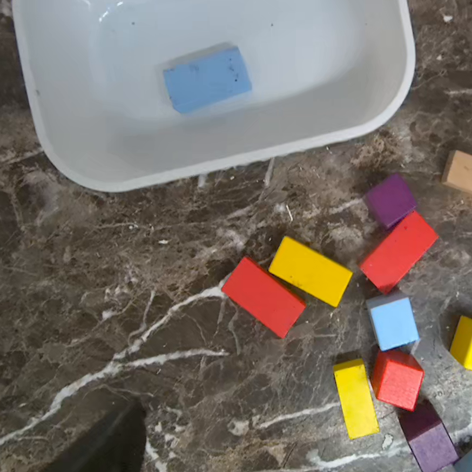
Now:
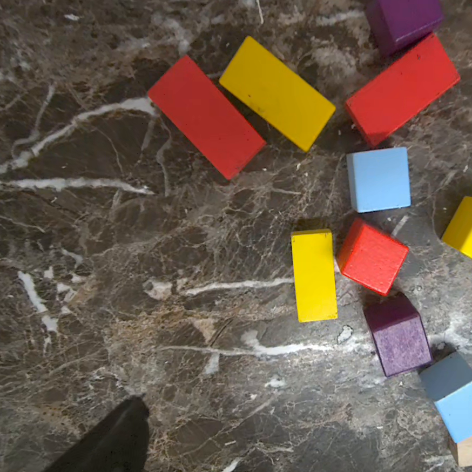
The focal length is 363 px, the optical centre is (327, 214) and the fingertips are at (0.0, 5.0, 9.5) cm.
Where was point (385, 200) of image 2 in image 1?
[398, 340]
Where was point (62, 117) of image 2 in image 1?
[161, 310]
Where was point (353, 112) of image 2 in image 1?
[365, 273]
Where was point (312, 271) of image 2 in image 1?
[353, 396]
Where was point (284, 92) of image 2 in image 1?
[315, 269]
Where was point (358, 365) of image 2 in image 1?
[402, 466]
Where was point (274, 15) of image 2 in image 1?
[299, 213]
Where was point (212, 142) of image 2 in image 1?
[268, 314]
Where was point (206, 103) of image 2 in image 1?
[261, 288]
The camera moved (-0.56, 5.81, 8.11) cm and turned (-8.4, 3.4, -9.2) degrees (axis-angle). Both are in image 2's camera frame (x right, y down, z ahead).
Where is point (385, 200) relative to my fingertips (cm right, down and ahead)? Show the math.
Match in image 1: (398, 340)
Lens distortion: small, but non-square pixels can throw off triangulation
Estimated depth: about 19.4 cm
Right of the camera = (x - centre x) * depth / focal length = (385 - 327) * 19.4 / 363 = 3.1 cm
Down from the camera = (y - centre y) * depth / focal length = (200 - 214) * 19.4 / 363 = -0.7 cm
Offset = (right, down, depth) - fingertips = (3.1, -0.7, 19.4) - (0.0, 5.0, 9.5) = (3.1, -5.7, 9.9) cm
Between the fingers? no
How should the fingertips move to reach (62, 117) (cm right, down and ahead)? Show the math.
Match in image 1: (161, 310)
Lens distortion: small, but non-square pixels can throw off triangulation
Estimated depth: about 20.6 cm
Right of the camera: about -15.1 cm
Down from the camera: about -5.2 cm
Offset = (right, down, depth) - fingertips = (-15.1, -5.2, 20.6) - (0.0, 5.0, 9.5) = (-15.1, -10.2, 11.1) cm
Between the fingers? no
